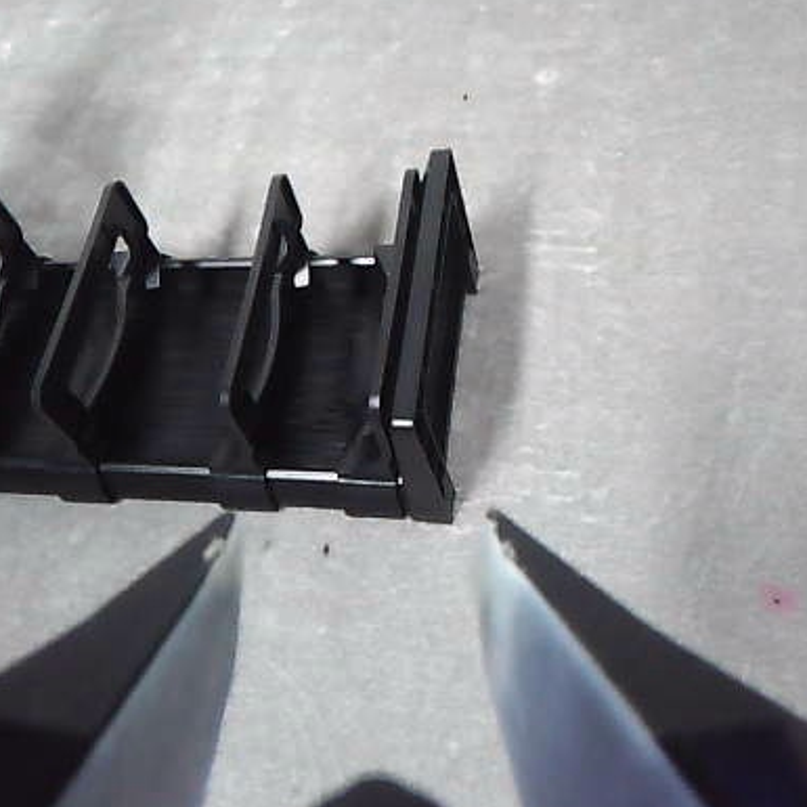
### With a tolerance of 4.4 cm, is the gripper pointed at the rack at 273,378?
No.

### how far is the rack at 273,378 in front of gripper along the direction its pointing
Measure in cm. Reply in plain English.
To be level with the rack at 273,378, the gripper must still advance 24.2 cm.

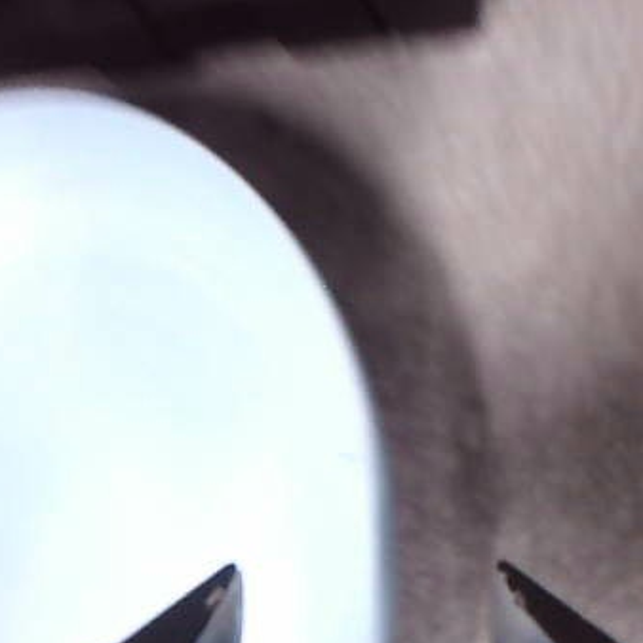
### how far is the plate at 56,379 in front of gripper along the direction its pointing
Measure in cm. Reply in plain English.
To be level with the plate at 56,379, the gripper must still advance 9.1 cm.

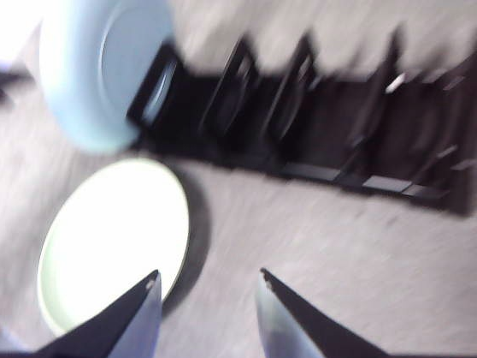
### how far is the blue plate at 99,44 in front of gripper along the direction its pointing
Measure in cm. Reply in plain English.
To be level with the blue plate at 99,44, the gripper must still advance 26.9 cm.

